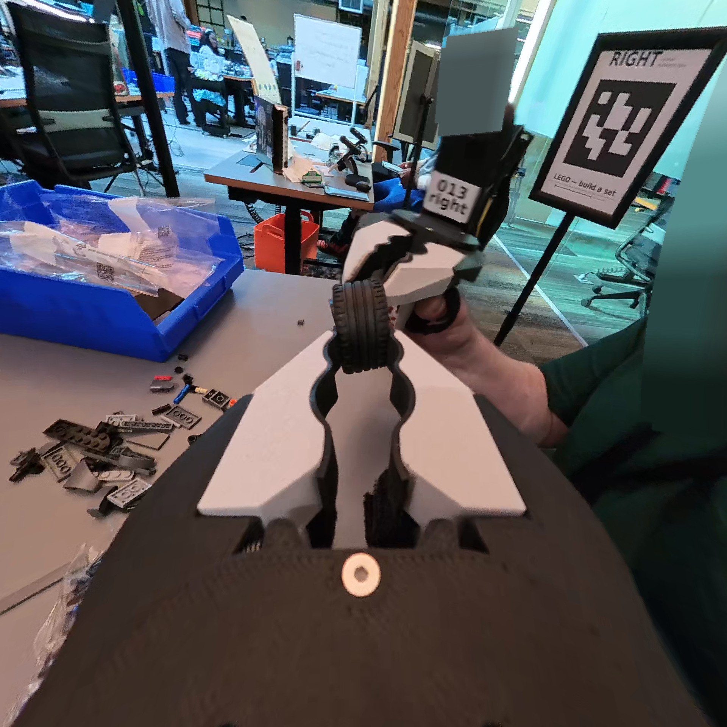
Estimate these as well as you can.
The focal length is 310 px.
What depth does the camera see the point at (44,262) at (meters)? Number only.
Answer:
0.286
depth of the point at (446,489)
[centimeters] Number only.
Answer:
6.6
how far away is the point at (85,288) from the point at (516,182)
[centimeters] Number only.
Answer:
414.0
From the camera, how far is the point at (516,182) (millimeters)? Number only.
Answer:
3376
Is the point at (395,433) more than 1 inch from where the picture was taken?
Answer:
yes
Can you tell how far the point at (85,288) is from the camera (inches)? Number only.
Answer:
10.9
